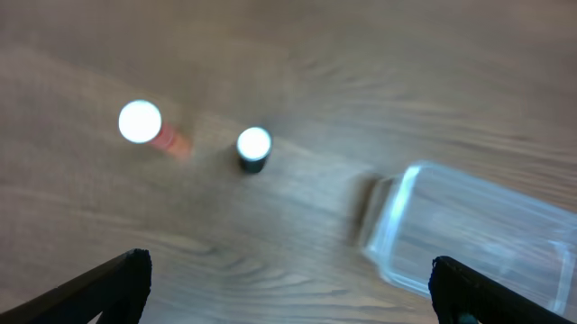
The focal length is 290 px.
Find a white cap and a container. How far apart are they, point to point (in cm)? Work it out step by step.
White cap: at (139, 118), depth ≈ 24.5 cm
Container: at (442, 212), depth ≈ 40.3 cm
Gap across the image ≈ 35.4 cm
Depth gap = 40.3 - 24.5 = 15.8 cm
Straight-line distance = √(gap across the image² + depth gap²) = √(35.4² + 15.8²) = 38.8 cm
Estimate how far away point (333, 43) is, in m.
0.416
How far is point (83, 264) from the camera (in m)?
0.353
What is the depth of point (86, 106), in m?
0.375
